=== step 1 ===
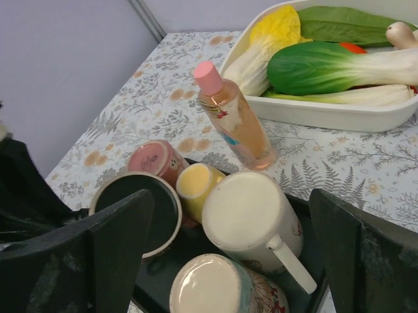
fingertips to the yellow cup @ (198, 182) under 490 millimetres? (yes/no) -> Yes
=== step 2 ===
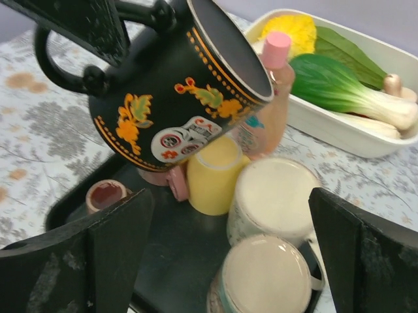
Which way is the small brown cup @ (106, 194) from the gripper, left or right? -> left
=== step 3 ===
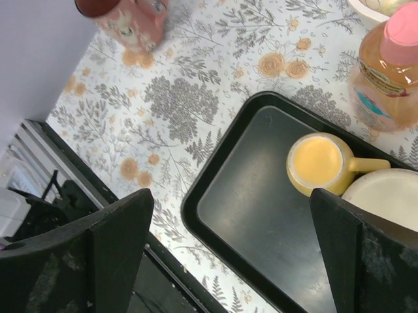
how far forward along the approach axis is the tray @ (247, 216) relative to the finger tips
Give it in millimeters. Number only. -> 121
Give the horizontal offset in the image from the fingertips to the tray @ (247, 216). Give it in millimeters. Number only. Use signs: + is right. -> 22
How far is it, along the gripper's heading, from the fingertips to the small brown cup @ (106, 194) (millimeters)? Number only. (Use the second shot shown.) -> 89
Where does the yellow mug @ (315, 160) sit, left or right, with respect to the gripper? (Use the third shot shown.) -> right
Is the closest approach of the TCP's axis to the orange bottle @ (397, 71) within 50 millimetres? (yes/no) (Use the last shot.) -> No
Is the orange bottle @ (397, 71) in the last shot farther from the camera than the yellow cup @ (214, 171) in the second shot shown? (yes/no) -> No
